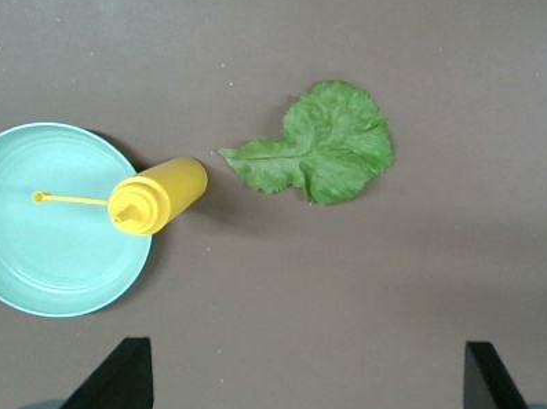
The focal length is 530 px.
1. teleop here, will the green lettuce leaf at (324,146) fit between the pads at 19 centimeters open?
yep
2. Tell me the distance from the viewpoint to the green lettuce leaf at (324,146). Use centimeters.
54.2 centimeters
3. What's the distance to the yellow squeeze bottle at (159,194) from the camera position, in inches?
16.9 inches
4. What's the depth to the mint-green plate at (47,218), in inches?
21.7 inches
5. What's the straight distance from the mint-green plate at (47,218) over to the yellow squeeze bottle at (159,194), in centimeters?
20.4 centimeters
